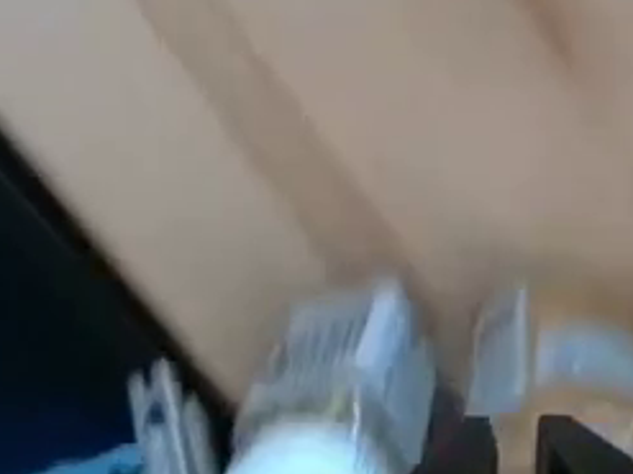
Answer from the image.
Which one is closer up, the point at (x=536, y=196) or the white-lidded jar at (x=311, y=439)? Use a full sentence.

Of the point at (x=536, y=196) and the white-lidded jar at (x=311, y=439), nearest the camera position is the white-lidded jar at (x=311, y=439).

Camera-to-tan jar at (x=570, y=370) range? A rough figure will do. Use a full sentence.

The z-distance from the camera to the tan jar at (x=570, y=370) is 225 mm.

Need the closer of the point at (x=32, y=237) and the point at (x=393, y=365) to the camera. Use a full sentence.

Looking at the point at (x=32, y=237) and the point at (x=393, y=365), what sits nearer the lens is the point at (x=393, y=365).

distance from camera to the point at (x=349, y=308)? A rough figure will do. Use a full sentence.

The depth at the point at (x=349, y=308) is 274 mm.

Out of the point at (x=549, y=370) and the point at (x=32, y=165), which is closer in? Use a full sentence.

Of the point at (x=549, y=370) and the point at (x=32, y=165), nearest the camera position is the point at (x=549, y=370).

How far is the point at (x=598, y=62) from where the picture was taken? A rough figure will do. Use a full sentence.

The point at (x=598, y=62) lies at roughly 254 mm from the camera.

